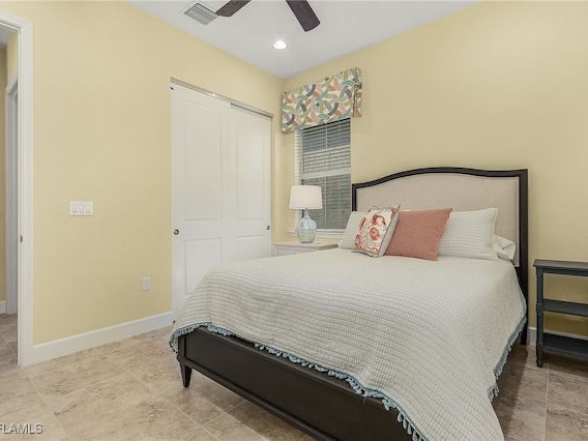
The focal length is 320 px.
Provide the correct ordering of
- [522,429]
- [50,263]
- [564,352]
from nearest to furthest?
[522,429] < [564,352] < [50,263]

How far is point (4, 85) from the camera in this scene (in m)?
3.51

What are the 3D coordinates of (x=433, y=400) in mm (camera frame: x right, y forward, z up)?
(426, 981, -549)

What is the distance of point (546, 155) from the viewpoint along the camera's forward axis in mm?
2430

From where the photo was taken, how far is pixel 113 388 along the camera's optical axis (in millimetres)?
1926

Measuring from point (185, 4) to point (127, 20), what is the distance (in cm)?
51

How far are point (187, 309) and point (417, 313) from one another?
1.29 meters

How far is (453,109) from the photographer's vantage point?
9.43 ft

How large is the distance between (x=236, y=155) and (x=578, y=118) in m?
3.08

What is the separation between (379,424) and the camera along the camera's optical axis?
111 cm

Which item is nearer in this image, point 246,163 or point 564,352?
point 564,352

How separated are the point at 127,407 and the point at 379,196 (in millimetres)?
2605

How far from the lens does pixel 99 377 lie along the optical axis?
81.4 inches

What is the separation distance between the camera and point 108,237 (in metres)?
2.68

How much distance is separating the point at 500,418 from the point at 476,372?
0.79 metres

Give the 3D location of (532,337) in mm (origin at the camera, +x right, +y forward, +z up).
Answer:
(1837, 2447, -903)

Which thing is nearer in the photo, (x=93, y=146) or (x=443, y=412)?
(x=443, y=412)

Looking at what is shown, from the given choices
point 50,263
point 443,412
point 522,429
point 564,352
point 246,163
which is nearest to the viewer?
point 443,412

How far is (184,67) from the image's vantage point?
3.20m

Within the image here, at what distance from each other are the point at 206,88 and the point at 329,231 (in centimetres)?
208

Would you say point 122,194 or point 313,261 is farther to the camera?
point 122,194

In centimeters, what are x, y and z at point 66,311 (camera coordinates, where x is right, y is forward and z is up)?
(-169, 245, -67)

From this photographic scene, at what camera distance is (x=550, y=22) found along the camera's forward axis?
2420 mm
